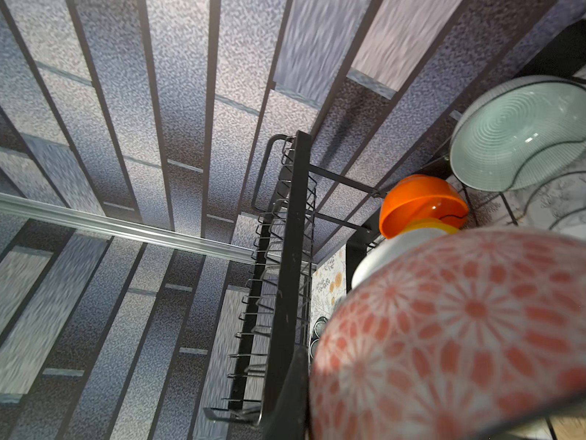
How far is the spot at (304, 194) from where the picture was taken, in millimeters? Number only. 241
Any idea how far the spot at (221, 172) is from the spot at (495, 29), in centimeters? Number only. 51.2
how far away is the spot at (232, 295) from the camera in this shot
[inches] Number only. 31.3
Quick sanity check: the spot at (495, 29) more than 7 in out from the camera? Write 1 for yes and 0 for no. 1
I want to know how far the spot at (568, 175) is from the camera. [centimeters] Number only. 21.1
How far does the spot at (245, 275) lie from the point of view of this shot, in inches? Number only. 33.0
